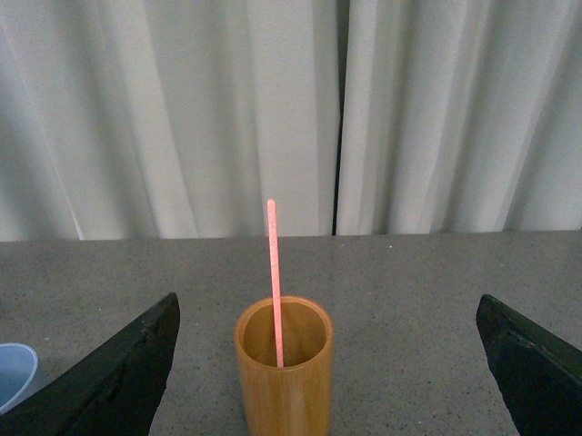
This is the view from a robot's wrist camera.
Along the viewing direction, how far away is pixel (515,90), in inches? Digits only. 21.2
How far is pixel (235,142) from pixel (275,338), in inches? Digits only. 14.3
How far into the scene is pixel (473,34), counting from the camera, in inches? Digits only. 19.5
Guess how far pixel (566,367) is from the lens. Answer in inches. Digits only. 2.8
Estimate depth: pixel (345,415). Answer in inches. Digits only. 14.2
